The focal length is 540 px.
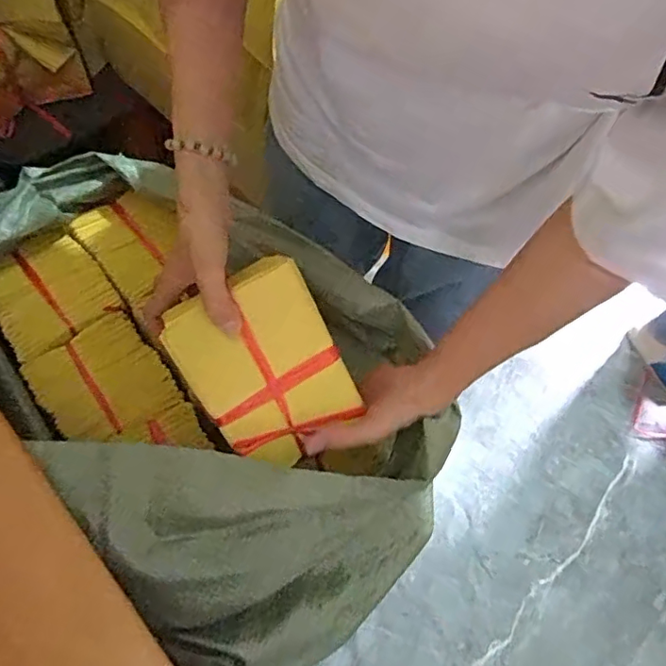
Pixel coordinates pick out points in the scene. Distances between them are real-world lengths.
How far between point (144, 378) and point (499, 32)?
45.6 centimetres

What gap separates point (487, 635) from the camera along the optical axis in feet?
3.441

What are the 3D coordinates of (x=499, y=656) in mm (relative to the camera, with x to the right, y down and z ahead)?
(319, 620, 1036)

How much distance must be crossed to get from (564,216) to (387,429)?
219 millimetres

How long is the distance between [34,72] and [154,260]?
0.547 meters

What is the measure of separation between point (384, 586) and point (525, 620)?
0.746 metres

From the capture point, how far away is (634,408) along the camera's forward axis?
51.13 inches

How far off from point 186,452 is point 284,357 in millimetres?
118

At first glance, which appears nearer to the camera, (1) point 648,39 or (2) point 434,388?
(1) point 648,39

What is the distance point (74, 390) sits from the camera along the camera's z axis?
21.79 inches

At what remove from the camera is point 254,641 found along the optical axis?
443 mm

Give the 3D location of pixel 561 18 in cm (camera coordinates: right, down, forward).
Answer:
(10.2, -14.0, 24.0)

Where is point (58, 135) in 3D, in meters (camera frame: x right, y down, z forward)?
(-0.514, -0.371, 1.013)

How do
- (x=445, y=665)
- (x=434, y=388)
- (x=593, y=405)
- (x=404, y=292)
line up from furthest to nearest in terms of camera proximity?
(x=593, y=405) > (x=445, y=665) > (x=404, y=292) > (x=434, y=388)

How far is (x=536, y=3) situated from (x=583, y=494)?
1.179 metres

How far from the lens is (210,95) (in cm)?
41.4

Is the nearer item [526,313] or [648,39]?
[648,39]

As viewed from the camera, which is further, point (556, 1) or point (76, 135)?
point (76, 135)

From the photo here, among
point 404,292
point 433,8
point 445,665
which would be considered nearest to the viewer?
point 433,8

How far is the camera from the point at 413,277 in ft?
2.268

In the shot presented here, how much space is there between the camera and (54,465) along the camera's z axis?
16.14 inches

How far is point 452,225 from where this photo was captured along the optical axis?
23.07 inches

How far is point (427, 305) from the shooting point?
2.234ft
